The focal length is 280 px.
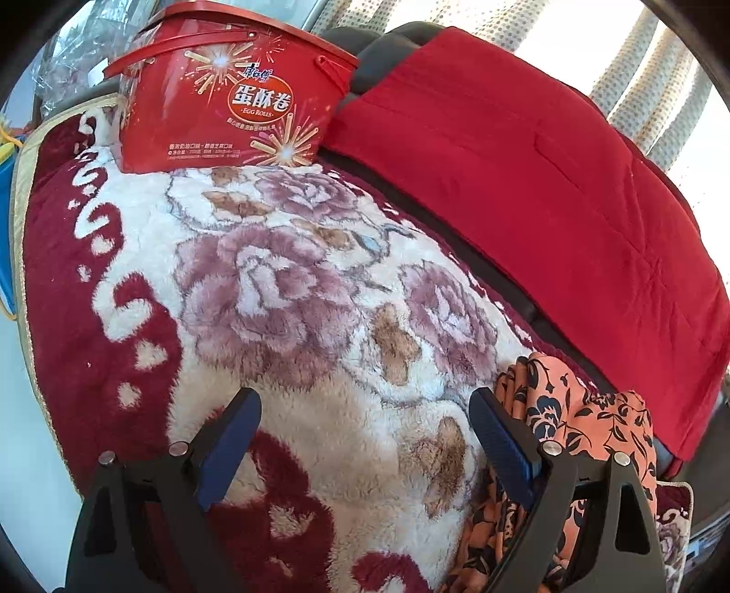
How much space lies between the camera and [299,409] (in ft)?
0.425

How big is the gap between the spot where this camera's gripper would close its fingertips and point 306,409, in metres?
0.033

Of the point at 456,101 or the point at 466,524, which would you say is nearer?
the point at 466,524

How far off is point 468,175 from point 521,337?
262 millimetres

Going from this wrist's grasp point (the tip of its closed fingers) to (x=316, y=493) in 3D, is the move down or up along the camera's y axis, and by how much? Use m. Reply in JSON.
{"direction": "down", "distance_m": 0.049}

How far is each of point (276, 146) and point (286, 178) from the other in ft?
0.196

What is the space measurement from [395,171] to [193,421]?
0.435 meters

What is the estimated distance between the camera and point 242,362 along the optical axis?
0.131 meters

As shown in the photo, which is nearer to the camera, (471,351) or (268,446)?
(268,446)

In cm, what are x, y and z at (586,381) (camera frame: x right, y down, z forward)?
(34.6, 10.9, 33.4)

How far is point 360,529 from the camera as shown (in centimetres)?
10.7

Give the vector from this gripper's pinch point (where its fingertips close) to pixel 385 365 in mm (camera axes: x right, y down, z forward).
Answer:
(12, -1, 44)

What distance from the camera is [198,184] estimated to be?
8.47 inches

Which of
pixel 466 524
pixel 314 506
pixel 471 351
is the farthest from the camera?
pixel 471 351

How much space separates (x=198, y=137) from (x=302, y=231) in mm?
165

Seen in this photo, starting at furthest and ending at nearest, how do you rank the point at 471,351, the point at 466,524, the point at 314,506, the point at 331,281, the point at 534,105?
the point at 534,105 → the point at 471,351 → the point at 331,281 → the point at 466,524 → the point at 314,506

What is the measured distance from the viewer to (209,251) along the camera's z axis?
0.168m

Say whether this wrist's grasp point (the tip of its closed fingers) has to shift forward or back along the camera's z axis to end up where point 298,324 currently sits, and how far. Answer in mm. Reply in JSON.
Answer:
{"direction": "forward", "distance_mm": 32}

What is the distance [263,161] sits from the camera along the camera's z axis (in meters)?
0.312

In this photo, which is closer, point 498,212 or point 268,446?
point 268,446

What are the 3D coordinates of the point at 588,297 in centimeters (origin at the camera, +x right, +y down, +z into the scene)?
(36.6, -2.5, 35.9)

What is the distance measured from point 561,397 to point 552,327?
244mm

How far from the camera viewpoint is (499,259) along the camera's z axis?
0.396 m

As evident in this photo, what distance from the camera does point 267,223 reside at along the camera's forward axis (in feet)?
0.718

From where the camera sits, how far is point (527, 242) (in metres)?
0.380

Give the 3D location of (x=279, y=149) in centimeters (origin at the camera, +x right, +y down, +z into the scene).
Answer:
(-11.6, -21.6, 31.6)

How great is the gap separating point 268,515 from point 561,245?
19.30 inches
